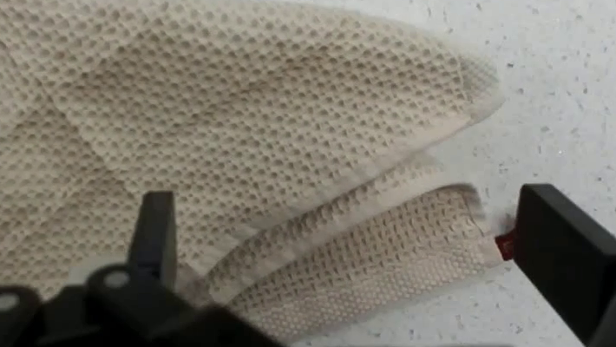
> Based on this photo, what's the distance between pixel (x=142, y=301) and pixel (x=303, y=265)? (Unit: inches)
Estimated: 7.2 inches.
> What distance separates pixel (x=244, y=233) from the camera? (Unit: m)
Estimated at 0.261 metres.
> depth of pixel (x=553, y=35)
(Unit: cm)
I'd estimate 29.0 centimetres.
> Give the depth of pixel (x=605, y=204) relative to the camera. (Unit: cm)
About 31.7 centimetres.
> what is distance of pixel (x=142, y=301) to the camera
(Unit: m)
Its depth is about 0.103 metres.
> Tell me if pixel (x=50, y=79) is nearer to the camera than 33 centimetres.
yep
